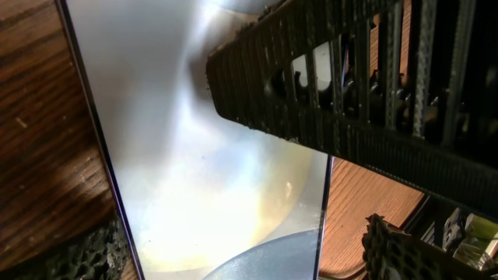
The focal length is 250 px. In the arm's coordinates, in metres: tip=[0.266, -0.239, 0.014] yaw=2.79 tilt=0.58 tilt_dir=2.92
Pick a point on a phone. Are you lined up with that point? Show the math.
Phone: pixel (220, 187)
Going straight down, the gripper lands at: (215, 194)
Error right in the picture ≈ 0.003 m
Error up in the picture ≈ 0.003 m
Picture right, in the arm's axes = (cos(yaw), sin(yaw)) = (cos(2.79), sin(2.79)) = (-0.939, 0.344)
Picture up, in the arm's axes = (-sin(yaw), cos(yaw)) = (-0.344, -0.939)
Move = error right * picture right + error up * picture up = 0.003 * (-0.939, 0.344) + 0.003 * (-0.344, -0.939) = (-0.004, -0.002) m
Goal = tip + move = (0.266, -0.239) + (-0.004, -0.002) = (0.262, -0.241) m
Length of the move = sqrt((-0.004)^2 + (-0.002)^2) = 0.004 m
Lined up (within 0.02 m)? 0.004 < 0.02, so yes
